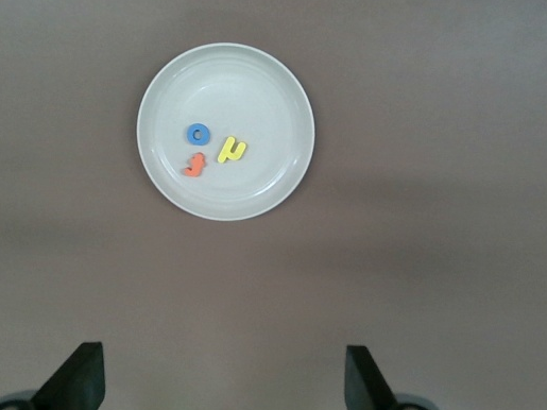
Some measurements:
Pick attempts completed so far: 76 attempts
### I'd like the distance from the camera to the beige plate located at (262, 86). I need it in meters. Answer in JSON.
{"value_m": 0.464}

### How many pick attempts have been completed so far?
76 attempts

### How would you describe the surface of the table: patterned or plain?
It is plain and smooth-looking, with only soft shadows across it.

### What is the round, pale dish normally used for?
It is a plate, normally used for serving or holding food.

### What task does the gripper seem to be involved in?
It seems to be picking up or placing small colourful letters on a plate.

